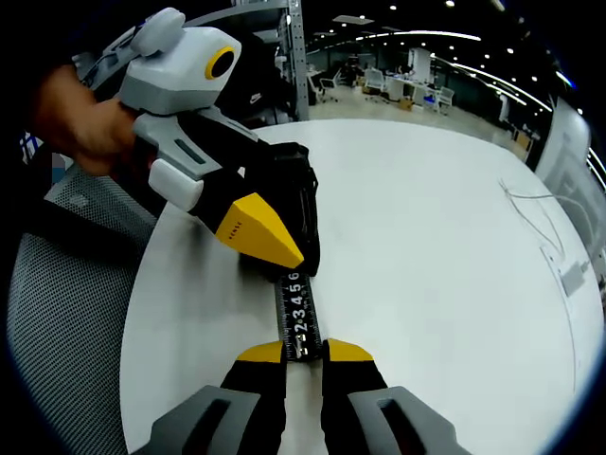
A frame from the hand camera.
Prompt: What's the length of the vector from the black tape measure case at pixel (x=294, y=203) to point (x=396, y=311), in cm? Answer in a sentence.
Response: From the black tape measure case at pixel (x=294, y=203) to point (x=396, y=311) it is 10.8 centimeters.

Prompt: what depth is the black tape measure case at pixel (x=294, y=203) at
Use cm. Answer in a sentence.
Response: The camera is separated from the black tape measure case at pixel (x=294, y=203) by 13.6 centimeters.

Prompt: Find the difference in distance from the camera, point (x=401, y=103) versus point (x=161, y=339). Use cm. Answer in a sentence.
Response: The difference in camera distance, point (x=401, y=103) minus point (x=161, y=339), is 280.8 centimeters.

Prompt: Depth reading at point (x=342, y=354), in cm? Answer in a sentence.
Response: Point (x=342, y=354) has a depth from the camera of 8.6 centimeters.

Prompt: How far is point (x=270, y=324) from where the picture was taken, in cm? Answer in a sentence.
Response: The estimated depth of point (x=270, y=324) from the camera is 13.5 centimeters.

